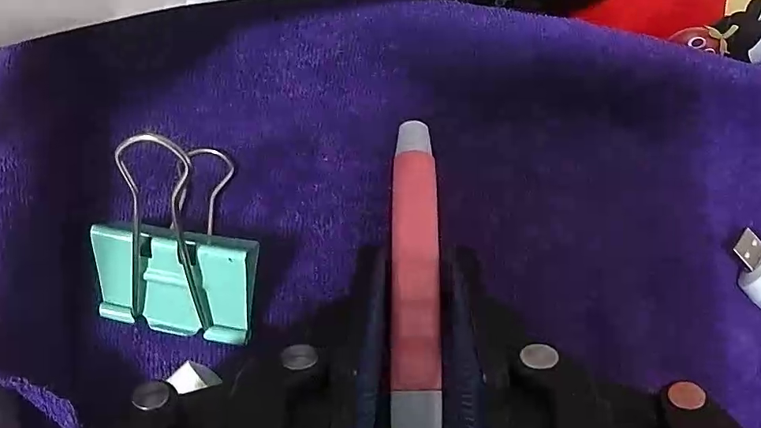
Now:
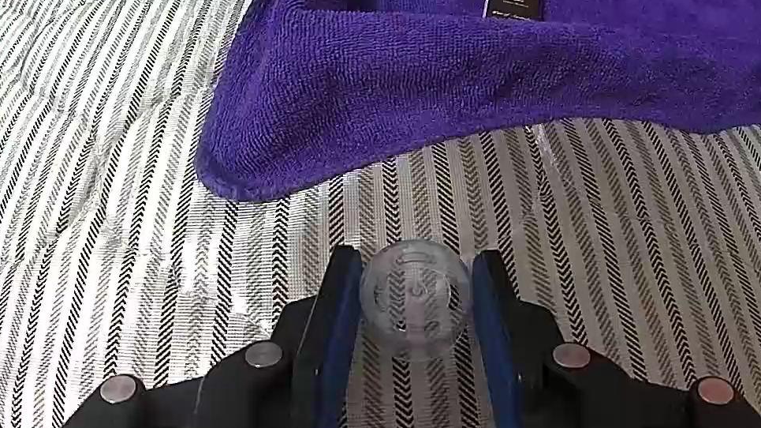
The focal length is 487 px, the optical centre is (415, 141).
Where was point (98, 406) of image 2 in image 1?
on the gripper
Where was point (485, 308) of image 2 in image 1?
on the gripper
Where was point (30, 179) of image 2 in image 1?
out of view
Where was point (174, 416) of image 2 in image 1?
on the gripper
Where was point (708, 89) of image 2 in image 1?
out of view
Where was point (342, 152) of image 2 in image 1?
out of view
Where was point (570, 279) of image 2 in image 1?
out of view
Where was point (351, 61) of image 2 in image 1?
out of view
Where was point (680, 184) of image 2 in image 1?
out of view
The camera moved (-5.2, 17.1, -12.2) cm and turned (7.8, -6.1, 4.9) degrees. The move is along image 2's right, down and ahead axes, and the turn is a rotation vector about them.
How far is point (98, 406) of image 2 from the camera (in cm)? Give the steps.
In image 1: it moves with the camera, so can't triangulate
Estimated depth ~ 5.8 cm
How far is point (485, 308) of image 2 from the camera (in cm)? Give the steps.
In image 1: it moves with the camera, so can't triangulate
Estimated depth ~ 9.6 cm
